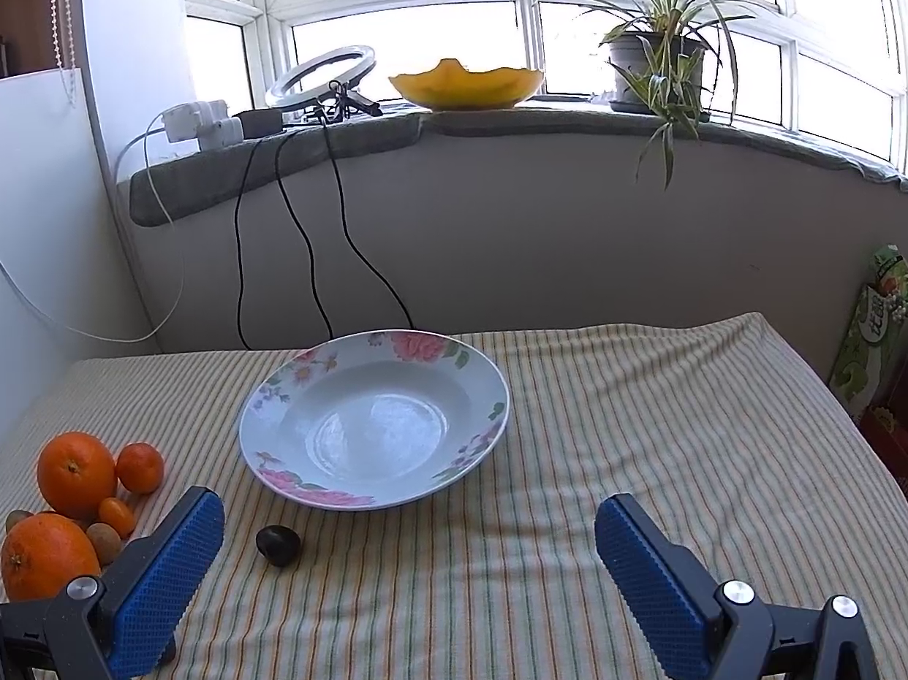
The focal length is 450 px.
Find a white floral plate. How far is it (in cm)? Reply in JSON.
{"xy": [368, 421], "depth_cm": 31.5}
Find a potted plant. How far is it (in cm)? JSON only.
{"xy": [657, 44], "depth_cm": 32.3}
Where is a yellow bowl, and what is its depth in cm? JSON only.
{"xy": [446, 88], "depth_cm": 42.0}
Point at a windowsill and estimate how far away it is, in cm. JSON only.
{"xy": [194, 183], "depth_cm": 49.9}
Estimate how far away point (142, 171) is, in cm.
50.1
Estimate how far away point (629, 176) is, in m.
0.442
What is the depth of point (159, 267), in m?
0.566
